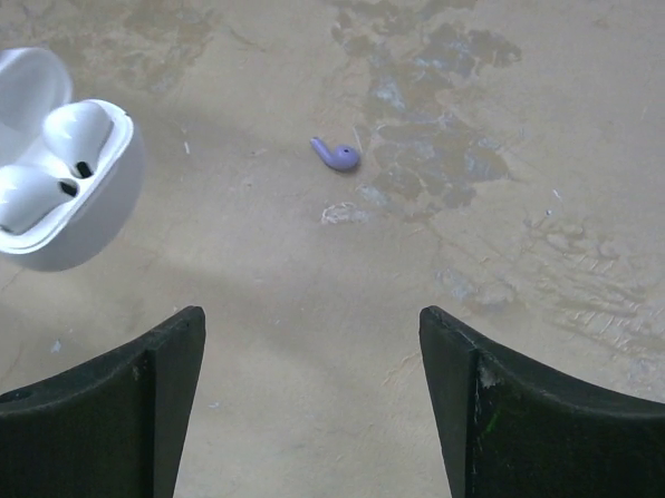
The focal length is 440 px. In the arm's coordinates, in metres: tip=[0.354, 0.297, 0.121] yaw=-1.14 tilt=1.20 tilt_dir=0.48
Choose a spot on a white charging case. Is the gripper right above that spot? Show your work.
White charging case: pixel (1, 105)
Where the gripper would land: (337, 353)
Offset right in the image ≈ -0.064 m
Offset up in the image ≈ 0.037 m
Image right, in the arm's axes = (cos(yaw), sin(yaw)) = (cos(-1.14), sin(-1.14)) = (0.418, -0.909)
Image up, in the arm's axes = (-sin(yaw), cos(yaw)) = (0.909, 0.418)
Move = offset right × image right + offset up × image up = -0.064 × (0.418, -0.909) + 0.037 × (0.909, 0.418) = (0.007, 0.074) m
Goal = tip + move = (0.354, 0.297) + (0.007, 0.074) = (0.361, 0.371) m
Distance to move = √(0.007² + 0.074²) = 0.074 m
Lined up (within 0.02 m)? 0.074 ≥ 0.02, so no
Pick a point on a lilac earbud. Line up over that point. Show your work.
Lilac earbud: pixel (344, 158)
Where the gripper would land: (337, 353)
Offset right in the image ≈ 0.008 m
Offset up in the image ≈ 0.115 m
Image right, in the arm's axes = (cos(yaw), sin(yaw)) = (cos(-1.14), sin(-1.14)) = (0.418, -0.909)
Image up, in the arm's axes = (-sin(yaw), cos(yaw)) = (0.909, 0.418)
Move = offset right × image right + offset up × image up = 0.008 × (0.418, -0.909) + 0.115 × (0.909, 0.418) = (0.108, 0.041) m
Goal = tip + move = (0.354, 0.297) + (0.108, 0.041) = (0.462, 0.338) m
Distance to move = √(0.108² + 0.041²) = 0.116 m
Already lined up (within 0.02 m)? 0.116 ≥ 0.02, so no
